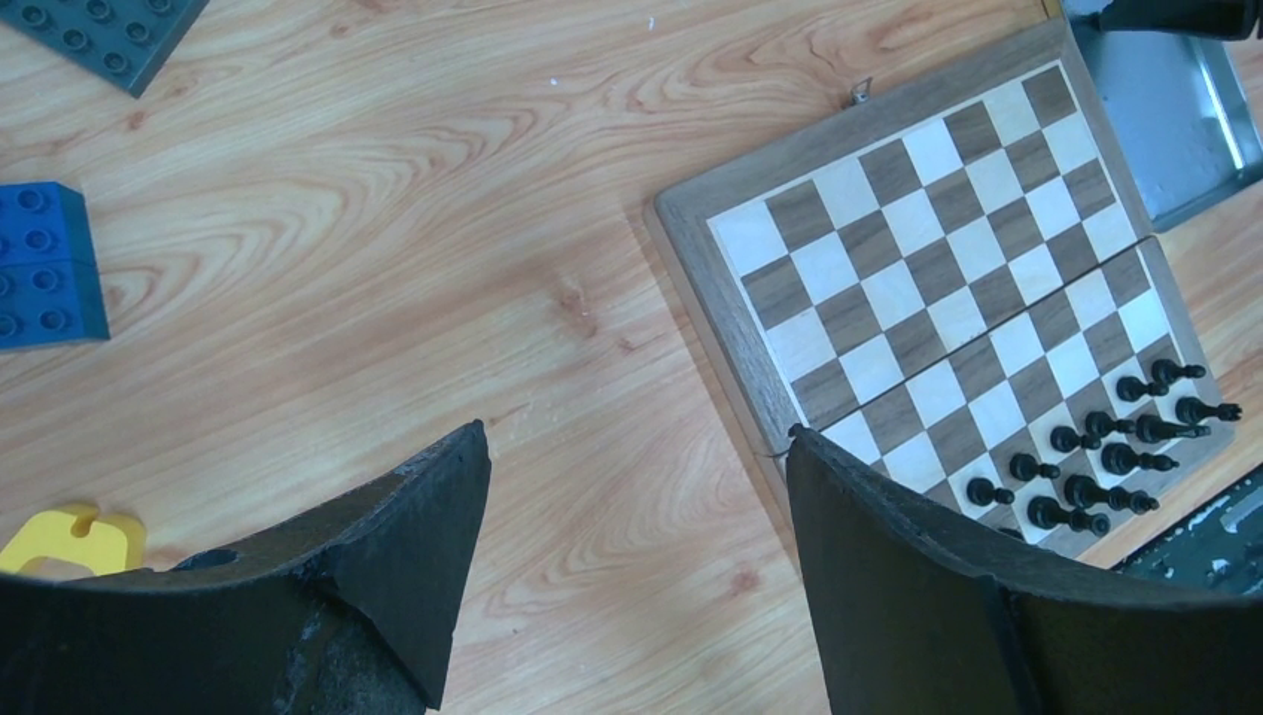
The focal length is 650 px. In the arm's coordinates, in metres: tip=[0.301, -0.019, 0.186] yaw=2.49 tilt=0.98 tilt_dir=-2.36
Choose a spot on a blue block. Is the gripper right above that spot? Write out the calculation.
Blue block: pixel (45, 234)
Spot straight below the gripper: (561, 424)
Gap right in the image ≈ -0.209 m
Gap up in the image ≈ 0.073 m
Image right, in the arm's axes = (cos(yaw), sin(yaw)) = (cos(2.49), sin(2.49)) = (-0.795, 0.606)
Image up, in the arm's axes = (-sin(yaw), cos(yaw)) = (-0.606, -0.795)
Move = gap right * image right + gap up * image up = -0.209 * (-0.795, 0.606) + 0.073 * (-0.606, -0.795) = (0.122, -0.185) m
New position = tip + move = (0.301, -0.019) + (0.122, -0.185) = (0.423, -0.204) m
Length of the move = sqrt(0.122^2 + (-0.185)^2) = 0.222 m
Lined up (within 0.02 m)? 0.222 >= 0.02, so no
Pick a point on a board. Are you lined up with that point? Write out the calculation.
Board: pixel (922, 276)
Spot straight below the gripper: (561, 424)
Gap right in the image ≈ 0.192 m
Gap up in the image ≈ 0.083 m
Image right, in the arm's axes = (cos(yaw), sin(yaw)) = (cos(2.49), sin(2.49)) = (-0.795, 0.606)
Image up, in the arm's axes = (-sin(yaw), cos(yaw)) = (-0.606, -0.795)
Move = gap right * image right + gap up * image up = 0.192 * (-0.795, 0.606) + 0.083 * (-0.606, -0.795) = (-0.203, 0.050) m
New position = tip + move = (0.301, -0.019) + (-0.203, 0.050) = (0.098, 0.031) m
Length of the move = sqrt((-0.203)^2 + 0.050^2) = 0.209 m
Lined up (within 0.02 m)? 0.209 >= 0.02, so no
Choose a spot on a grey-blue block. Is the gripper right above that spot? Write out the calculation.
Grey-blue block: pixel (119, 36)
Spot straight below the gripper: (561, 424)
Gap right in the image ≈ -0.194 m
Gap up in the image ≈ 0.163 m
Image right, in the arm's axes = (cos(yaw), sin(yaw)) = (cos(2.49), sin(2.49)) = (-0.795, 0.606)
Image up, in the arm's axes = (-sin(yaw), cos(yaw)) = (-0.606, -0.795)
Move = gap right * image right + gap up * image up = -0.194 * (-0.795, 0.606) + 0.163 * (-0.606, -0.795) = (0.055, -0.247) m
New position = tip + move = (0.301, -0.019) + (0.055, -0.247) = (0.356, -0.266) m
Length of the move = sqrt(0.055^2 + (-0.247)^2) = 0.253 m
Lined up (within 0.02 m)? 0.253 >= 0.02, so no
